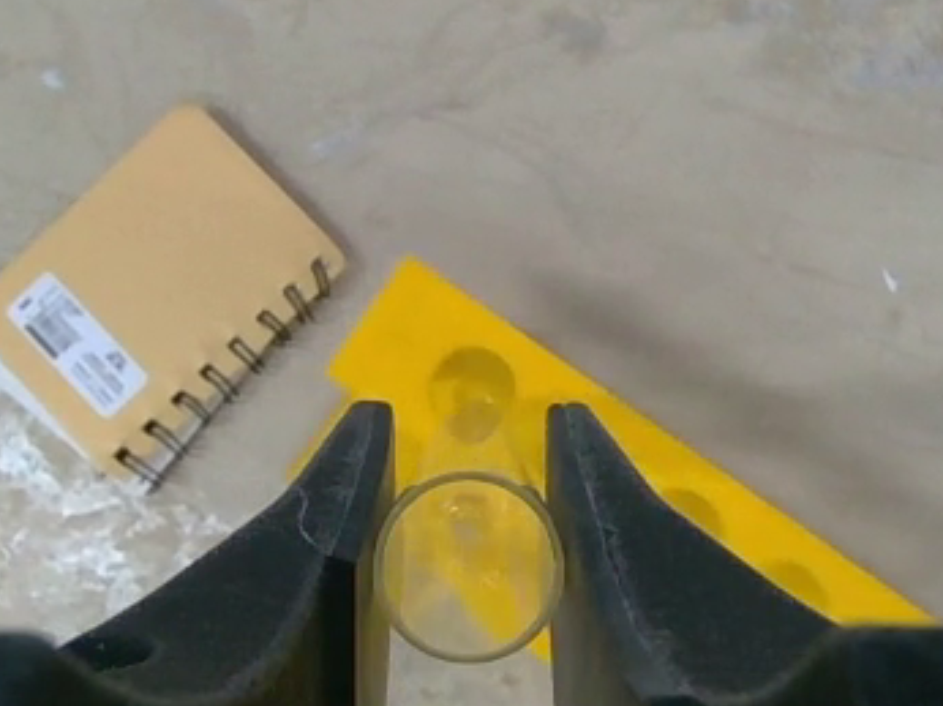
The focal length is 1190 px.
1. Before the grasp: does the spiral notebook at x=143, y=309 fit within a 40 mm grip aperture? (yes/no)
no
